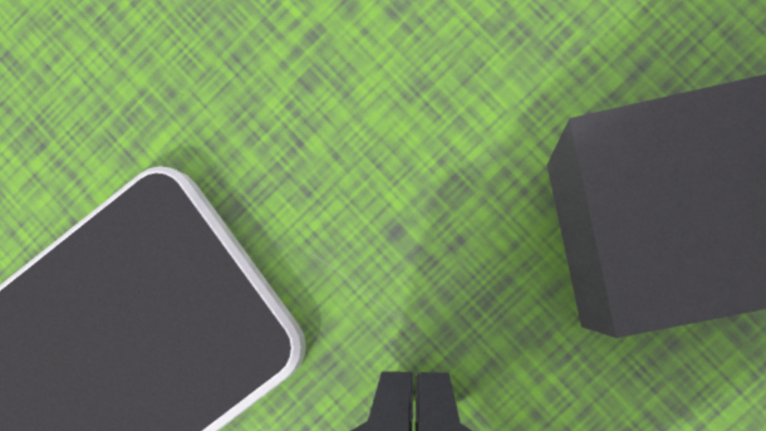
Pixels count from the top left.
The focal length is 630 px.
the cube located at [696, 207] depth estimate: 12.0 centimeters
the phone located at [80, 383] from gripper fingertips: 9.0 centimeters
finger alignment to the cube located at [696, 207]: right: 5.5 centimeters, up: 5.8 centimeters
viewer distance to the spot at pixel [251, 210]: 17.4 centimeters
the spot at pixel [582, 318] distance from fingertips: 4.7 centimeters
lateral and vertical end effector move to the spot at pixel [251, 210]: left: 4.5 centimeters, up: 3.8 centimeters
